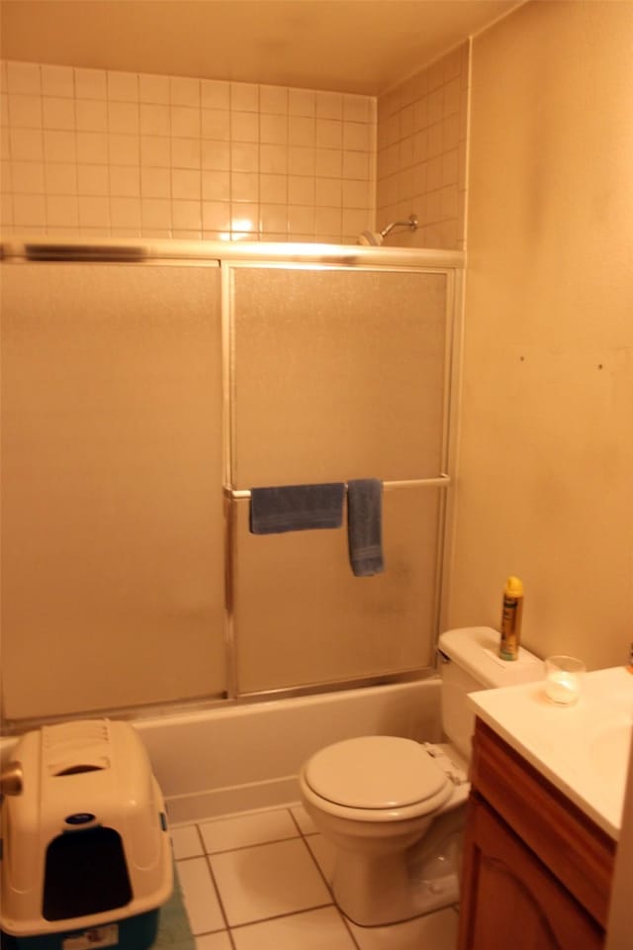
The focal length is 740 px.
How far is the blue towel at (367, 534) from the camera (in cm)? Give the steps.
Edges: (364, 479), (365, 577)
Actual span ≈ 30.7 cm
Apparent span = √((365 - 364)² + (577 - 479)²) = 98 px
Depth = focal length · actual span / apparent span = 740 · 30.7 / 98 = 231.8 cm
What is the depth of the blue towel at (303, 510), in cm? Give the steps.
Edges: (248, 512), (343, 505)
Actual span ≈ 28.9 cm
Apparent span = √((343 - 248)² + (512 - 505)²) = 95 px
Depth = focal length · actual span / apparent span = 740 · 28.9 / 95 = 225.1 cm
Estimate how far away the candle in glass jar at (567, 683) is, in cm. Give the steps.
Edges: (564, 655), (564, 705)
Actual span ≈ 9.7 cm
Apparent span = 705 - 655 = 50 px
Depth = focal length · actual span / apparent span = 740 · 9.7 / 50 = 143.6 cm
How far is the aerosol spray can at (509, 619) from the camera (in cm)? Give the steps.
Edges: (514, 576), (508, 661)
Actual span ≈ 22.2 cm
Apparent span = √((514 - 508)² + (661 - 576)²) = 85 px
Depth = focal length · actual span / apparent span = 740 · 22.2 / 85 = 193.3 cm
